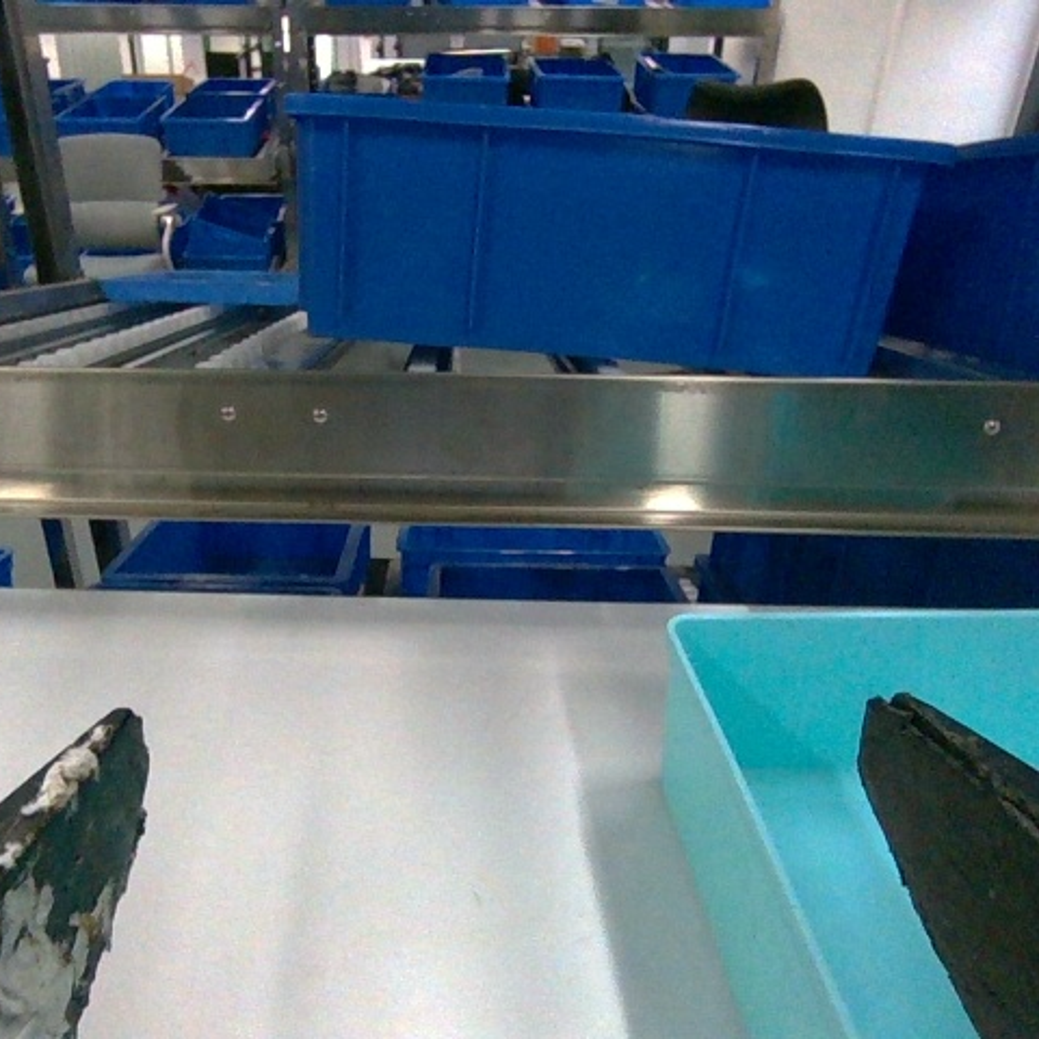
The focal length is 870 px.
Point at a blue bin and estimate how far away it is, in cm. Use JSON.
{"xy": [685, 243], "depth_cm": 63.0}
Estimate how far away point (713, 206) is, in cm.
61.8
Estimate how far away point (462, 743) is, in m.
0.502
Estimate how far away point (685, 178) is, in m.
0.611
